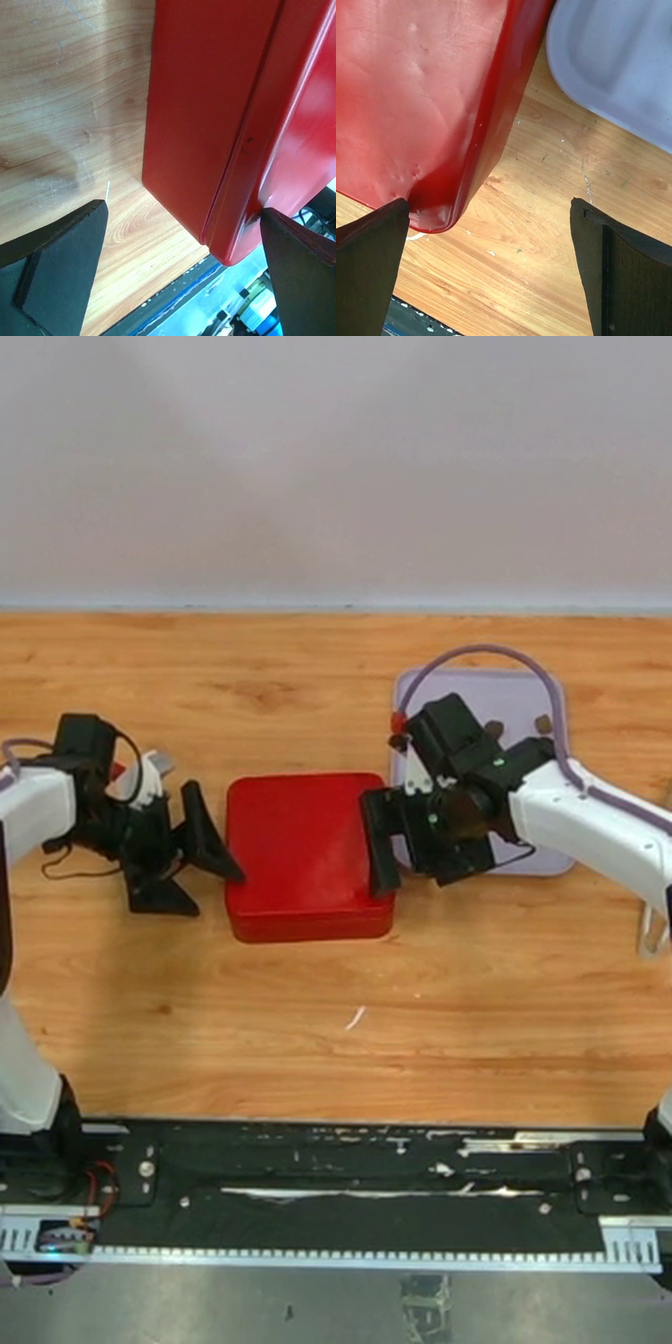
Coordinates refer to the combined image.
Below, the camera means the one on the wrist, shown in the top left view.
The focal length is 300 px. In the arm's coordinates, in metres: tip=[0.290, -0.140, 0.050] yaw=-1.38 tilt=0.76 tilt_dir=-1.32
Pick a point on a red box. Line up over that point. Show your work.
Red box: pixel (302, 105)
Where the gripper would land: (131, 162)
Offset right in the image: about 0.025 m
Offset up in the image: about 0.064 m
Image right, in the arm's axes = (cos(yaw), sin(yaw)) = (cos(-1.38), sin(-1.38)) = (0.190, -0.982)
Image up, in the arm's axes = (-sin(yaw), cos(yaw)) = (0.982, 0.190)
Move = offset right * image right + offset up * image up = 0.025 * (0.190, -0.982) + 0.064 * (0.982, 0.190) = (0.068, -0.012) m
Goal = tip + move = (0.290, -0.140) + (0.068, -0.012) = (0.358, -0.152) m
Length of the move = sqrt(0.068^2 + (-0.012)^2) = 0.069 m
Lined up before moving (within 0.02 m)? 0.069 >= 0.02, so no
